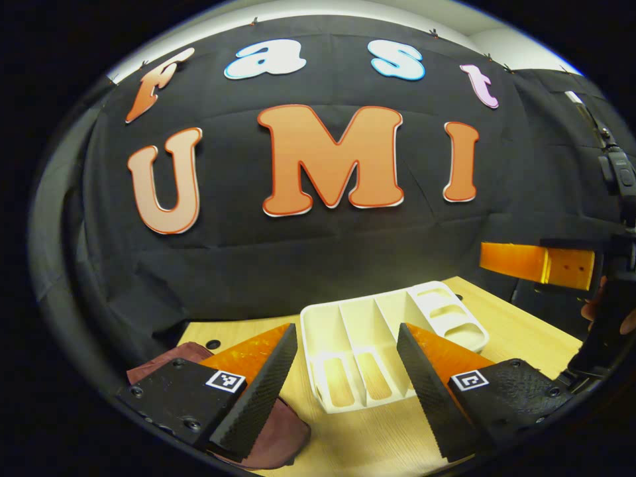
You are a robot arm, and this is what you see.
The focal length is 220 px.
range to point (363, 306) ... 47.6 cm
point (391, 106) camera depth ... 45.6 cm
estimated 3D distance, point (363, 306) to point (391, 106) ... 61.3 cm
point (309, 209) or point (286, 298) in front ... point (309, 209)
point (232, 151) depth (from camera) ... 45.3 cm
